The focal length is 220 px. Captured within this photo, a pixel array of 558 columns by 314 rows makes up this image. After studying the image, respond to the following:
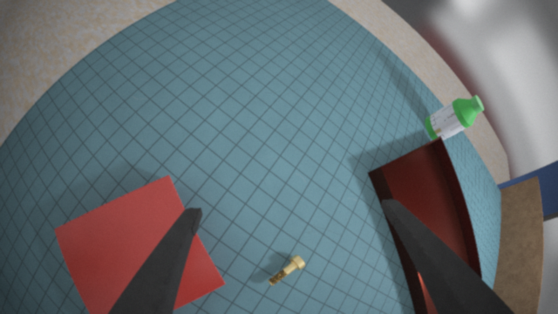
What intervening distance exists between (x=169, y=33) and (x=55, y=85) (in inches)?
6.72

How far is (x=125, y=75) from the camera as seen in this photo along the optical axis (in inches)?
8.17

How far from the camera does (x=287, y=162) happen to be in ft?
0.787

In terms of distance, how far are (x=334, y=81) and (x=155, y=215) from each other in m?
0.288

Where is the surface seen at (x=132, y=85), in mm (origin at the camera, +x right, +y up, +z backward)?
(-167, 82, -207)

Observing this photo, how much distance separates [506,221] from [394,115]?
0.551m

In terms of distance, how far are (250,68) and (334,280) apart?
10.61 inches

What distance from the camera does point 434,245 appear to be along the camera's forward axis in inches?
2.59

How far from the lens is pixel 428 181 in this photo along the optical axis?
31.4cm

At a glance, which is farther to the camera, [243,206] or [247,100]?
[247,100]

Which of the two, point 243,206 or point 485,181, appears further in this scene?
point 485,181

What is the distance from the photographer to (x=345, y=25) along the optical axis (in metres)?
0.397

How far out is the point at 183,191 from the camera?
19.3 cm

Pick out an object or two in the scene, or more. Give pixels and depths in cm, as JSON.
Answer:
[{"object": "bottle", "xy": [453, 118], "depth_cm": 30.9}, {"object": "box", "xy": [126, 243], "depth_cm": 13.7}, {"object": "tray", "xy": [432, 205], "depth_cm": 30.0}, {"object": "bolt", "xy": [288, 269], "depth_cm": 18.9}]

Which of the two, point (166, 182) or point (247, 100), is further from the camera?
point (247, 100)

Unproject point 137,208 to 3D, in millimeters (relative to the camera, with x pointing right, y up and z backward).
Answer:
(-112, -41, -149)

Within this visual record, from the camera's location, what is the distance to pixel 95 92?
187 millimetres

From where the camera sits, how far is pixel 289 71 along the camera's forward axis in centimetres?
28.9
